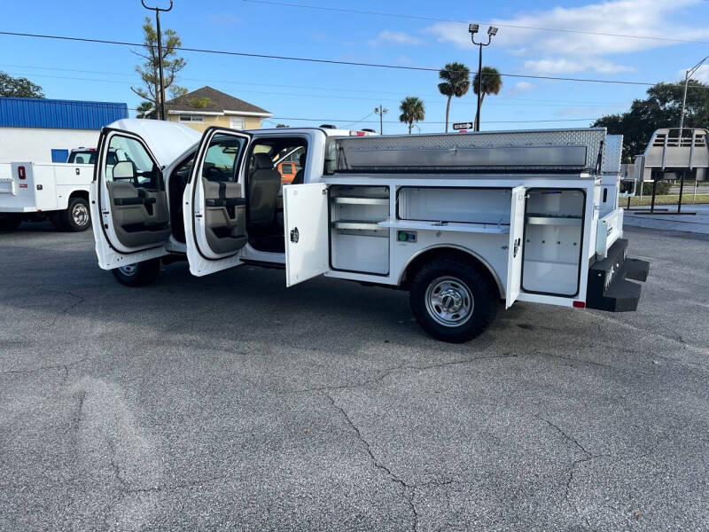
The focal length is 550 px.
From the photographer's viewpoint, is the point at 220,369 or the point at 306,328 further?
the point at 306,328

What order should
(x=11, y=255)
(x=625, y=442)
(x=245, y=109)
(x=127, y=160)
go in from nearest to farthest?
(x=625, y=442)
(x=127, y=160)
(x=11, y=255)
(x=245, y=109)

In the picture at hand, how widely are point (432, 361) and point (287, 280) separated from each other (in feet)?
5.15

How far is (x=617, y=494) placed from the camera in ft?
9.48

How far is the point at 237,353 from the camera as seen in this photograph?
502 cm

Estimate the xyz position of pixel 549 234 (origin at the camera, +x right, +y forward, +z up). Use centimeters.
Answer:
(166, 466, 27)

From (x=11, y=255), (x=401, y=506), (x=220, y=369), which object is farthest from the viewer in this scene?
(x=11, y=255)

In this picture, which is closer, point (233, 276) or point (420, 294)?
point (420, 294)

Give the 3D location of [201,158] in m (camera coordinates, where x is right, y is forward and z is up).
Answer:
(-1.61, 5.76, 1.13)

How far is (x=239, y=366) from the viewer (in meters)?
4.69

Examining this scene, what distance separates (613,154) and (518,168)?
80.1 inches

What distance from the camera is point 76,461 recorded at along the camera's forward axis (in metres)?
3.21

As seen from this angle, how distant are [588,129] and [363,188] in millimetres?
2154

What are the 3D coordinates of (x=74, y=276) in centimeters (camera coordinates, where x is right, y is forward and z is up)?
(-433, 845, -16)

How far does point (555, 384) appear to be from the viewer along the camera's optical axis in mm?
4316

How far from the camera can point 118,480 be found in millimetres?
3031

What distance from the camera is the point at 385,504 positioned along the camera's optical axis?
111 inches

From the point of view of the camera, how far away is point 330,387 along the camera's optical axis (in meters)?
4.27

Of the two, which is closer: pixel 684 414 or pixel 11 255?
pixel 684 414

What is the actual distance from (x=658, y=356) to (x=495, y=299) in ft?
5.04

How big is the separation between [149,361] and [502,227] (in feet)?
10.9

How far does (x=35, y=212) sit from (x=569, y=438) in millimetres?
12664

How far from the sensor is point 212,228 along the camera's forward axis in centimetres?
600
